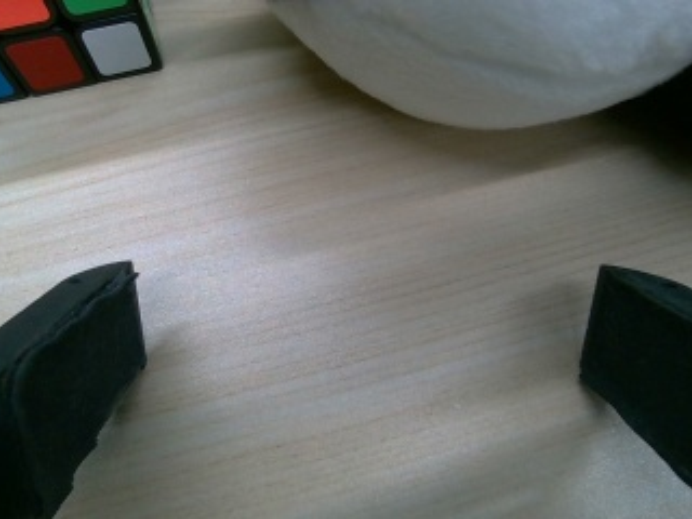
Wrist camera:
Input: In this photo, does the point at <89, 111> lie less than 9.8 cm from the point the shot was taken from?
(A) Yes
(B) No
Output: B
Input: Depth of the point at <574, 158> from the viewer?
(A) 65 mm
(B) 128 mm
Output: B
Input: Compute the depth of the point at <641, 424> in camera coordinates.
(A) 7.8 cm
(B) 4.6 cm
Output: A
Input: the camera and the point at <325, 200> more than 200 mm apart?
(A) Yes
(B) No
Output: B
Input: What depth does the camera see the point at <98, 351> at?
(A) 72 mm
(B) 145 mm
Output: A
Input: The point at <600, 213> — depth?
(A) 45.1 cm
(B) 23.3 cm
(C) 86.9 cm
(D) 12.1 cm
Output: D
